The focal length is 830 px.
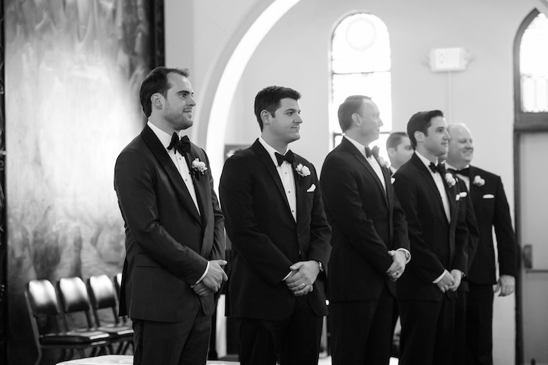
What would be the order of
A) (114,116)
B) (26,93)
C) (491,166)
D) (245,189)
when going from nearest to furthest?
(245,189)
(26,93)
(114,116)
(491,166)

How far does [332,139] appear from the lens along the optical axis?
9.99 metres

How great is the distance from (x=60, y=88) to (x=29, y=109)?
496 millimetres

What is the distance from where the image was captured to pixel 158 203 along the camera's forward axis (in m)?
3.42

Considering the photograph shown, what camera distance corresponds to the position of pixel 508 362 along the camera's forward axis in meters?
9.18

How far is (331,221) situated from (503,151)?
5.22 metres

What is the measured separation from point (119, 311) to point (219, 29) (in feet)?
14.7

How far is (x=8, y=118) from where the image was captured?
587cm

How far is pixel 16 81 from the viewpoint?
600 cm

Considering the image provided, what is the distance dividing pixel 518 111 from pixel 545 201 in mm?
1046

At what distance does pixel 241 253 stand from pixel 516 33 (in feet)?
21.0

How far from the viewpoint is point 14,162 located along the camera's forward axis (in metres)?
5.94

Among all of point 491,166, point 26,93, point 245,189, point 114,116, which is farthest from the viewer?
point 491,166

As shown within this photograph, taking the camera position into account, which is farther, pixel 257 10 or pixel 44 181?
pixel 257 10

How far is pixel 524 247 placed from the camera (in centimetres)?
917

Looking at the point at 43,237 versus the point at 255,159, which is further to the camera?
the point at 43,237

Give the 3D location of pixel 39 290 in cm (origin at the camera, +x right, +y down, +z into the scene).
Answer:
(-174, 80, 613)

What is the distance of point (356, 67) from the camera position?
9.95 metres

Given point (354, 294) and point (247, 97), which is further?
point (247, 97)

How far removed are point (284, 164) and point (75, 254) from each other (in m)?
3.22

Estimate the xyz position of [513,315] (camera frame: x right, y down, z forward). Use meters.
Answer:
(2.67, 1.48, 9.20)

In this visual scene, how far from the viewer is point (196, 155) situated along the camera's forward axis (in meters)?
3.66

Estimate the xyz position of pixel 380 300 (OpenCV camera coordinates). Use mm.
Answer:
(563, 622, 4371)
